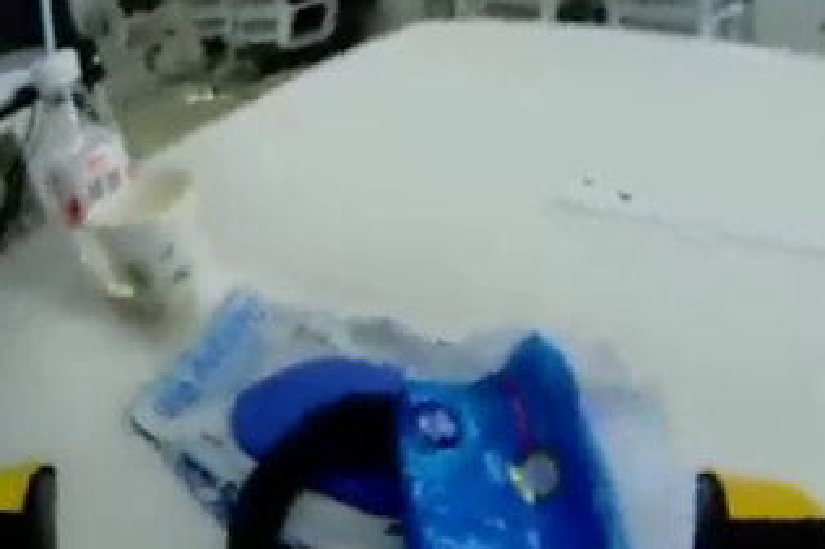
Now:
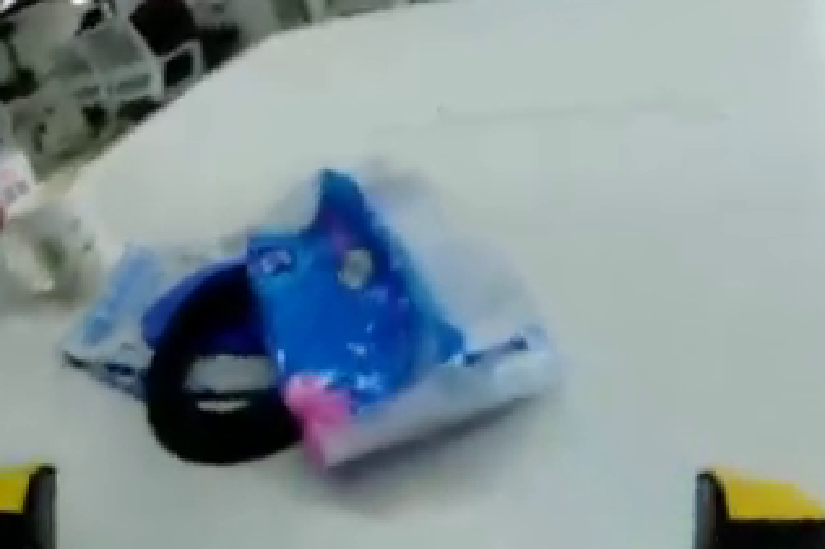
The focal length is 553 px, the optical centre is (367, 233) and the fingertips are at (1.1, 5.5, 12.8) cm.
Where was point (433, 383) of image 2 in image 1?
out of view
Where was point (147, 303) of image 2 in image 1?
[245, 382]
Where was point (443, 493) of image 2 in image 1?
out of view
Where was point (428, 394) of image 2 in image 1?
out of view
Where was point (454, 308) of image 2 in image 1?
out of view
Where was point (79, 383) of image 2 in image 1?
[144, 458]
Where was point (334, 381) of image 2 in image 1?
out of view
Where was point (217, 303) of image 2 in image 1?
[339, 430]
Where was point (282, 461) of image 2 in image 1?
out of view
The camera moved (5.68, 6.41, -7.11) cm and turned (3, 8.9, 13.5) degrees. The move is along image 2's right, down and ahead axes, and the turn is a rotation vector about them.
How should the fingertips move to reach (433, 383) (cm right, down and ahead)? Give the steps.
Match in image 1: out of view, so can't triangulate
Depth ≈ 17.7 cm
Right of the camera ≈ 2.2 cm
Down from the camera ≈ 5.0 cm
From the fingertips = (right, down, depth) - fingertips = (2.2, 5.0, 17.7) - (1.1, 5.5, 12.8) = (1.1, -0.5, 4.9) cm
Between the fingers? no
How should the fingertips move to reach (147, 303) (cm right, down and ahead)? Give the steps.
Match in image 1: (245, 382)
Lens distortion: small
With the camera's turn undone = (245, 382) rotated by (-3, -8.9, -13.5) degrees = (194, 457)
Parallax in y = 457 - 303 = 154 px
Pixels from centre = 457 - 233 = 224 px
Depth = (focal length · move down - pixels from centre · move ahead) / parallax = (553 · 6.41 - 224 · (-7.11)) / 154 = (3544.73 - (-1592.64)) / 154 = 5137.37 / 154 = 33.4 cm
Right of the camera ≈ -14.1 cm
Down from the camera ≈ 4.5 cm
From the fingertips = (right, down, depth) - fingertips = (-14.1, 4.5, 33.4) - (1.1, 5.5, 12.8) = (-15.2, -1.0, 20.6) cm
Between the fingers? no
